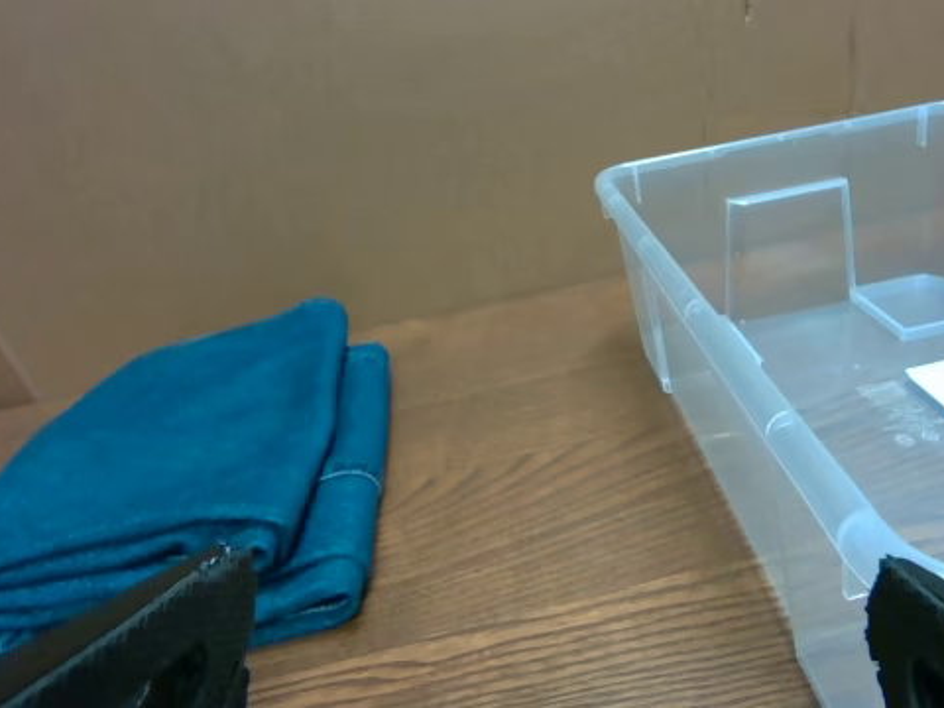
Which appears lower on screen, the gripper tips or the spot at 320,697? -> the spot at 320,697
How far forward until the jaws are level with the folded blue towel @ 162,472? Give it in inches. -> 8.7 in
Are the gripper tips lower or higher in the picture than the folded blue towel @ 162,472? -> lower
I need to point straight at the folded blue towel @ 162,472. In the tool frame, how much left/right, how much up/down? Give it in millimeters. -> left by 225 mm / down by 145 mm
